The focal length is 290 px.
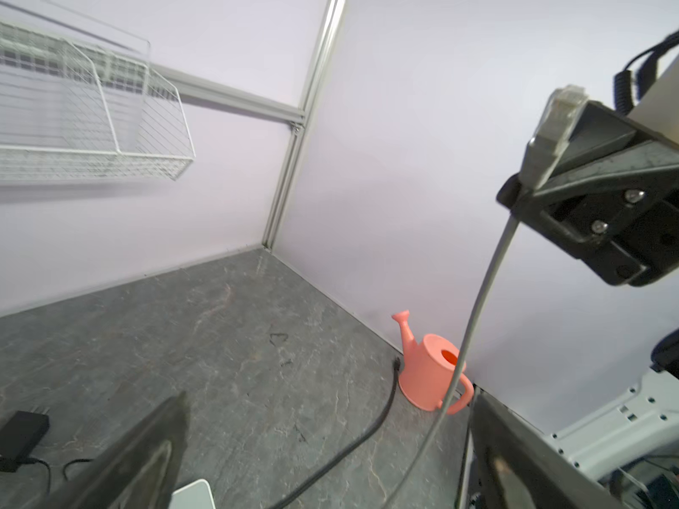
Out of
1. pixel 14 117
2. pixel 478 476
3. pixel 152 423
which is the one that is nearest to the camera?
pixel 152 423

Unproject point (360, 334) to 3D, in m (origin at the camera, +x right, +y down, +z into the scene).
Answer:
(0.053, 0.192, 0.745)

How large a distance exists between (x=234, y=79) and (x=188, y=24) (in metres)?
0.128

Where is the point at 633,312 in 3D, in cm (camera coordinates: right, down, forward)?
(57.6, 10.6, 59.8)

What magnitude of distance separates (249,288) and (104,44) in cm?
50.8

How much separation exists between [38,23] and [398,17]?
67.3 cm

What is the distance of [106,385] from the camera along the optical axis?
408mm

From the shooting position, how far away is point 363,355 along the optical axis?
2.245ft

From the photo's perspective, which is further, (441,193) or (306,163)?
(306,163)

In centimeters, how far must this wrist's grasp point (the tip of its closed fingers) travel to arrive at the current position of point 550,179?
15.0

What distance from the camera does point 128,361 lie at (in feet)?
1.475

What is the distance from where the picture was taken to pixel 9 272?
43.1cm

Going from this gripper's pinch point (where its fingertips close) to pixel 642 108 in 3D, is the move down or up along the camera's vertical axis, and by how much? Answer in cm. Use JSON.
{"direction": "up", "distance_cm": 12.7}

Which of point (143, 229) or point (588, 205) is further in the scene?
point (143, 229)

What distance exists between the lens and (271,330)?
63.3 centimetres

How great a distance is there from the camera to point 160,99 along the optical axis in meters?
0.494

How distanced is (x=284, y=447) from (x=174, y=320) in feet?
1.011

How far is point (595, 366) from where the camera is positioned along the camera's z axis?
25.42 inches

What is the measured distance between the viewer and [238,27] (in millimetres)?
547

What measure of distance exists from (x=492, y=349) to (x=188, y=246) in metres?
0.799

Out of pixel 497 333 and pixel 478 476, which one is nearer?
pixel 478 476

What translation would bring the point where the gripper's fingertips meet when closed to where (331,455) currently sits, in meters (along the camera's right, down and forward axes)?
(-0.008, 0.251, 0.367)

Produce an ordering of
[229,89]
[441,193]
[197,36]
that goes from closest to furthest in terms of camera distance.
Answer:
[197,36], [229,89], [441,193]

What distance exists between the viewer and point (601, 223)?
16.8 centimetres

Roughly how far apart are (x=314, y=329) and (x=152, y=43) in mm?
600

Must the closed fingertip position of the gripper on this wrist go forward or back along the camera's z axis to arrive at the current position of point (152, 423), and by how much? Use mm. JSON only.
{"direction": "back", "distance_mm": 19}

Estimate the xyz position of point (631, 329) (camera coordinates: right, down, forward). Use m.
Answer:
(0.577, 0.140, 0.605)
